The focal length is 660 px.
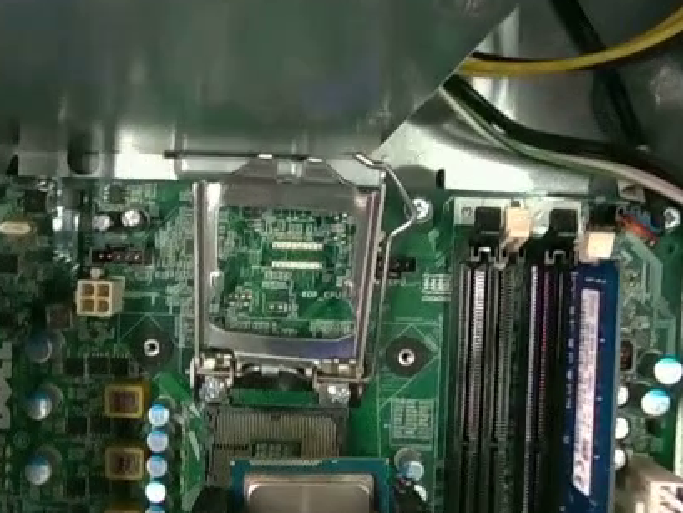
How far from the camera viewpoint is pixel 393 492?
0.148 metres

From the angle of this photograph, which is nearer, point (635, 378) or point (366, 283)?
point (366, 283)

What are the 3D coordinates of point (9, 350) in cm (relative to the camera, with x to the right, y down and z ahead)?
(-10.0, 2.8, 18.9)

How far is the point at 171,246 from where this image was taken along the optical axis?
0.192 metres

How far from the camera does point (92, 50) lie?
85mm

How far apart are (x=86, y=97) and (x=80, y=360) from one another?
3.92 inches

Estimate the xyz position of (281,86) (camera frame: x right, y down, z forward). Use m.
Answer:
(-0.010, -0.027, 0.106)

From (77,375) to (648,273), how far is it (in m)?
0.171

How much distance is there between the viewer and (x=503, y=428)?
198 millimetres

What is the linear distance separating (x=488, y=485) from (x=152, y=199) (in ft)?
0.425

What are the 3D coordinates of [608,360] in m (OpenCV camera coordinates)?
(0.066, 0.026, 0.171)

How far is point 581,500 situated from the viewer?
0.181 meters

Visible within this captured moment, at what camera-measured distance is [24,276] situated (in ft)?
0.619

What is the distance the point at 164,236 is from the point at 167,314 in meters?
0.023

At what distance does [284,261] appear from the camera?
0.194 metres

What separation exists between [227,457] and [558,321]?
4.02 inches

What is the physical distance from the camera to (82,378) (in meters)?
0.191

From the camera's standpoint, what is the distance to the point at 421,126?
205 millimetres

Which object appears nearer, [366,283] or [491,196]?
[366,283]

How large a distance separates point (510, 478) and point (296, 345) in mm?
74

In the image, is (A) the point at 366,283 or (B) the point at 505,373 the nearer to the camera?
(A) the point at 366,283
